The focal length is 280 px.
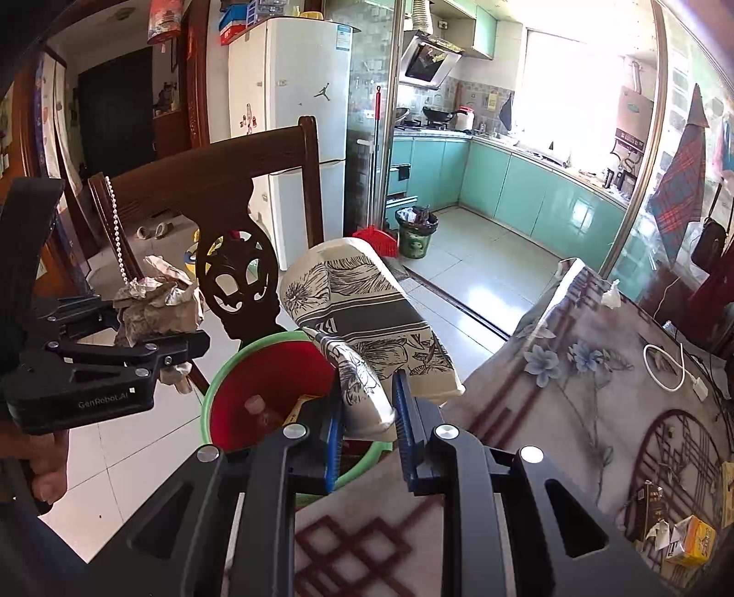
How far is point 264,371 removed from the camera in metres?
0.415

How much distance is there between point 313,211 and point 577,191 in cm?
231.4

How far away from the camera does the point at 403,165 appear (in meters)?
1.844

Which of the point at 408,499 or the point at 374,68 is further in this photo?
the point at 374,68

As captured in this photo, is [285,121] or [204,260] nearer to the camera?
[204,260]

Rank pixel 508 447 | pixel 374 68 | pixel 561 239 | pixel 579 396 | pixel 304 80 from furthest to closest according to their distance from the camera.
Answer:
pixel 561 239 → pixel 374 68 → pixel 304 80 → pixel 579 396 → pixel 508 447

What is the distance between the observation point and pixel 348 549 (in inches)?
6.16

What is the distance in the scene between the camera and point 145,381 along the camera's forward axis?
92 mm

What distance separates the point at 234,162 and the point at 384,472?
486 millimetres

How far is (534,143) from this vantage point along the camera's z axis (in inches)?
81.97

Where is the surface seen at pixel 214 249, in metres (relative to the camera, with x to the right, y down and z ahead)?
(-0.272, -0.107, 0.440)

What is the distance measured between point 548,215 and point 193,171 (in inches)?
101.34

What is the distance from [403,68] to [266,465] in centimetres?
260.6

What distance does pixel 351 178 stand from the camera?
1.610 m

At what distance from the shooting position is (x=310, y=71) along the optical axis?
3.186 feet

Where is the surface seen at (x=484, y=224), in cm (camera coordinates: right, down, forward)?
(108.3, -79.0, 239.2)

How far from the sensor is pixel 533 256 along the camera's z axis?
2.060m
